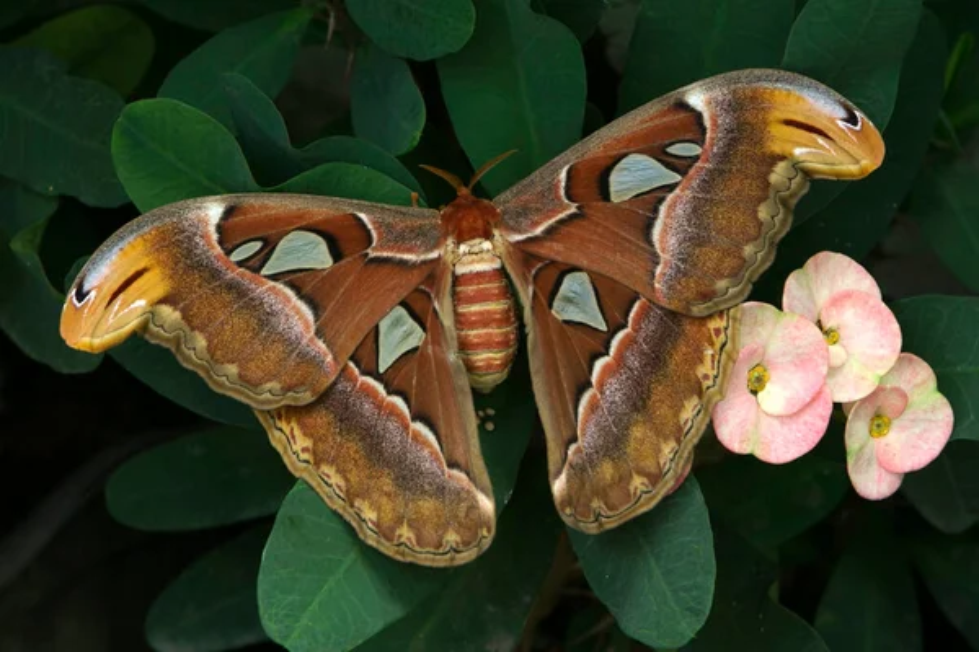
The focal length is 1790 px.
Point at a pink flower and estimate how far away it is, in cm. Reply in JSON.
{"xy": [775, 387], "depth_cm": 46.4}
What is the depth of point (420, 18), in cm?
50.0
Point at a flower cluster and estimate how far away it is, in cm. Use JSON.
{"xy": [831, 372], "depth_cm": 47.3}
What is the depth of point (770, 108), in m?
0.455
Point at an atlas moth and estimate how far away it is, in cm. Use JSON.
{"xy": [459, 292], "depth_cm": 47.6}
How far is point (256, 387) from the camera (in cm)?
46.1
